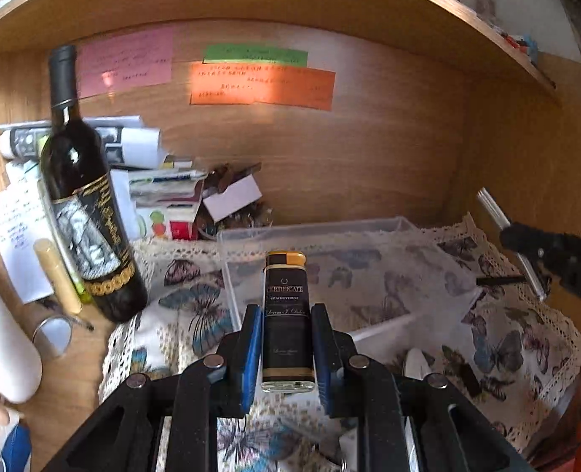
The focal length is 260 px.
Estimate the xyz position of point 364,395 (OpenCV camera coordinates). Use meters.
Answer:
(0.021, 0.044, 0.060)

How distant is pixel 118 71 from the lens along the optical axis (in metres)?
0.25

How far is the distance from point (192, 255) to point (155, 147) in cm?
14.0

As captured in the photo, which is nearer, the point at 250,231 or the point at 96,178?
the point at 96,178

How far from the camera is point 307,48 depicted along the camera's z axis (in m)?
0.30

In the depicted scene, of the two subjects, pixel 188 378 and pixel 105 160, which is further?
pixel 105 160

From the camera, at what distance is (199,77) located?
294mm

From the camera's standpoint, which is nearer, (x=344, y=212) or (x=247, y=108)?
(x=247, y=108)

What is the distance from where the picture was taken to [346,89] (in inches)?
13.82

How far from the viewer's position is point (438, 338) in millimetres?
255

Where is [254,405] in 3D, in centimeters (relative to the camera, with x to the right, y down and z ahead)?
(-3.0, 14.3, 18.3)

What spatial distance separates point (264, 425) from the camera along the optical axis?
0.559 ft

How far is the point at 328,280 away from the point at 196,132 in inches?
11.01

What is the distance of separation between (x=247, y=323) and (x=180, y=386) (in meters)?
0.04

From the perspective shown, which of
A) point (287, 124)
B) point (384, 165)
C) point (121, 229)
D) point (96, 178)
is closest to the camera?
point (96, 178)

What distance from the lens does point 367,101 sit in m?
0.37

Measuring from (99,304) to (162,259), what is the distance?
10.1 cm

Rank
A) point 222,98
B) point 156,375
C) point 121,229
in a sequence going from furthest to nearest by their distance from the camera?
1. point 222,98
2. point 121,229
3. point 156,375

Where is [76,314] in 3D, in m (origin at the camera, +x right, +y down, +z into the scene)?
(-0.274, 0.096, 0.234)

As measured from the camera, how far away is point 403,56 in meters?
0.33

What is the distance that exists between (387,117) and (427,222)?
27.0cm

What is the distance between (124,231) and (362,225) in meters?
0.28

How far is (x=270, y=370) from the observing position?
0.305 ft
